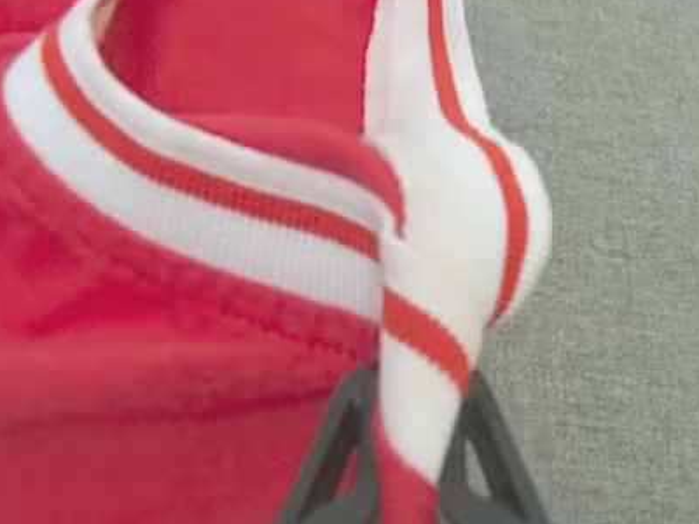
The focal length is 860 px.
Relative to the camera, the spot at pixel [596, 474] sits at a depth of 16.7 centimeters.
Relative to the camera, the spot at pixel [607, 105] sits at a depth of 23.5 centimeters.
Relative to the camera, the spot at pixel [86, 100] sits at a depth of 14.7 centimeters.
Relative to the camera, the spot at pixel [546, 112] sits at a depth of 22.8 centimeters.
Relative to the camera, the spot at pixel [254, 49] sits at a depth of 18.8 centimeters.
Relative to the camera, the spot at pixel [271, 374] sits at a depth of 14.1 centimeters.
